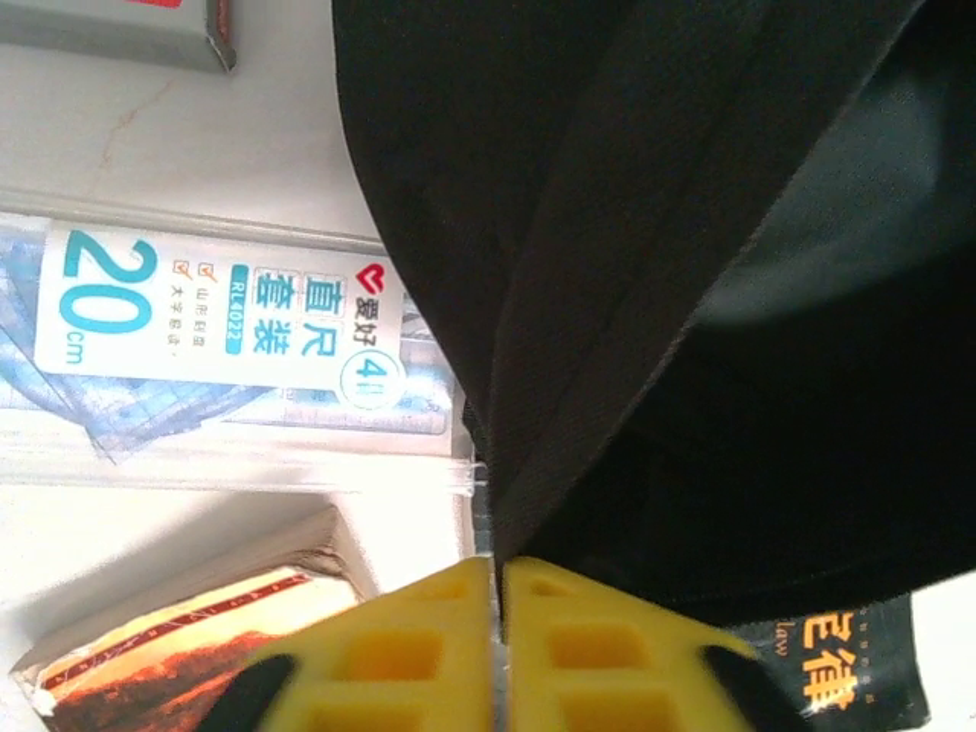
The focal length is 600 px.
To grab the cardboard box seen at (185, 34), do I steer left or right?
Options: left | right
left
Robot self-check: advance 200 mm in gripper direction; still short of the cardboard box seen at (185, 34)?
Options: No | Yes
No
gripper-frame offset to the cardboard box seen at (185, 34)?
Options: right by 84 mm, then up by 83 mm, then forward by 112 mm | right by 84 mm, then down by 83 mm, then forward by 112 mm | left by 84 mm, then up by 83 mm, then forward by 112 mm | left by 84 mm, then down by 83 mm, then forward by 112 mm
left by 84 mm, then up by 83 mm, then forward by 112 mm
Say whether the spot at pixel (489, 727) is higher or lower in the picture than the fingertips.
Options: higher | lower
lower
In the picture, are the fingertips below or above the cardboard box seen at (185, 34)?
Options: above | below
below
